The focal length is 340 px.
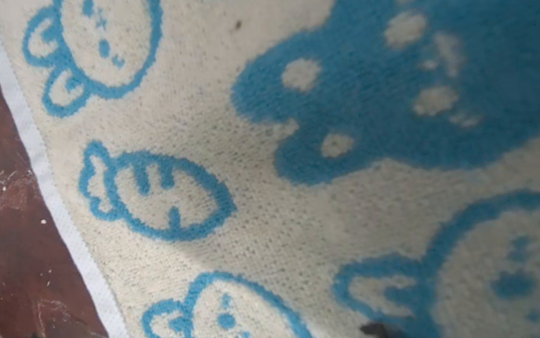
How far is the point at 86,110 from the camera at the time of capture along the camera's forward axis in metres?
0.120

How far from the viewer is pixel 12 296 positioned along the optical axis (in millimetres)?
166

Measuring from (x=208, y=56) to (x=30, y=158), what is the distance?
0.101m

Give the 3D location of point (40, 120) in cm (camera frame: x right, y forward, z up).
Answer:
(-9.9, 12.9, 2.0)

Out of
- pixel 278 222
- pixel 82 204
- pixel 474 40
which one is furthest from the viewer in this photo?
pixel 82 204

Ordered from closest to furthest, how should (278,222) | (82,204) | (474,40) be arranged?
(474,40), (278,222), (82,204)

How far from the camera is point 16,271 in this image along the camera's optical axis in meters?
0.160

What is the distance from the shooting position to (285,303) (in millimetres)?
111

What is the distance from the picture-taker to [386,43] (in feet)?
0.282

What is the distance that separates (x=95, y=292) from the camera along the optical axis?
0.460 ft

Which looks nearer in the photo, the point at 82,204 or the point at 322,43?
the point at 322,43

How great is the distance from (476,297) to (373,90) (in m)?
0.053

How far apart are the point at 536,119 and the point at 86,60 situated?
128mm

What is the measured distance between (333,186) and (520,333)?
51mm

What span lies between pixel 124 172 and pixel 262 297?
6.5cm

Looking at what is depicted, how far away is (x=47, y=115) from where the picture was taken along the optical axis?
127mm

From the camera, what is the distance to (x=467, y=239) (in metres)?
0.091

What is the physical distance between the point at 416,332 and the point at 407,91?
2.31 inches

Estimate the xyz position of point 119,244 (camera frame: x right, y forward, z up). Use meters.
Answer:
(-0.062, 0.129, -0.029)

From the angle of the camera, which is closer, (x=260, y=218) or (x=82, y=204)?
(x=260, y=218)

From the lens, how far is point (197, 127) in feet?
0.349

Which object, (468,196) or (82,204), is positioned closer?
(468,196)

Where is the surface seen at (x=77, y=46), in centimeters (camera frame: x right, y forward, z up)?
(-7.2, 11.4, 4.3)
